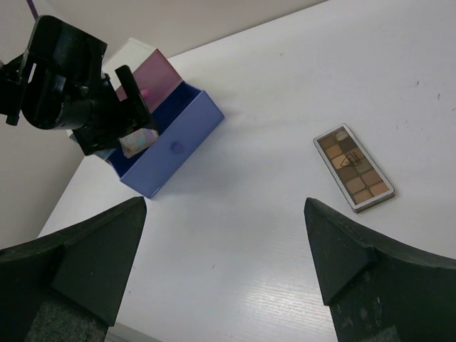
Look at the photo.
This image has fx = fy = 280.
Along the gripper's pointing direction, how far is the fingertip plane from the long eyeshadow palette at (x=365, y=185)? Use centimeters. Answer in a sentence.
Projected onto the approach axis, the distance from the fingertips to the long eyeshadow palette at (x=365, y=185) comes to 12.4 centimeters.
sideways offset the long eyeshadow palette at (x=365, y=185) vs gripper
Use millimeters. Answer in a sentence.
I need to move sideways to line up with the long eyeshadow palette at (x=365, y=185), and the move is 165 millimeters to the right.
